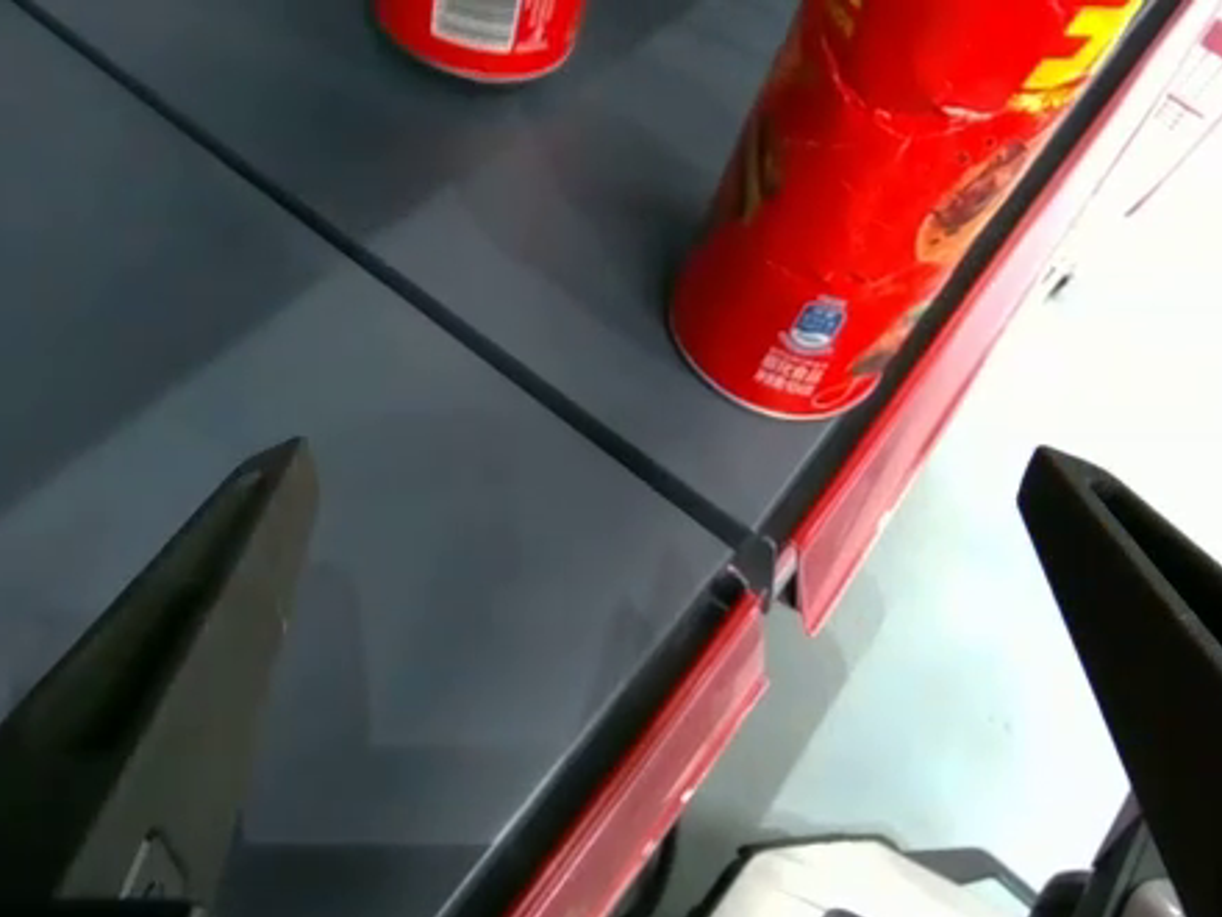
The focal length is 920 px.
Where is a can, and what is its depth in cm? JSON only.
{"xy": [920, 93], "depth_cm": 18.1}
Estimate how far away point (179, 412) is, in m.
0.231
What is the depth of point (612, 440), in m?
0.250
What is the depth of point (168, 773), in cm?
8.2
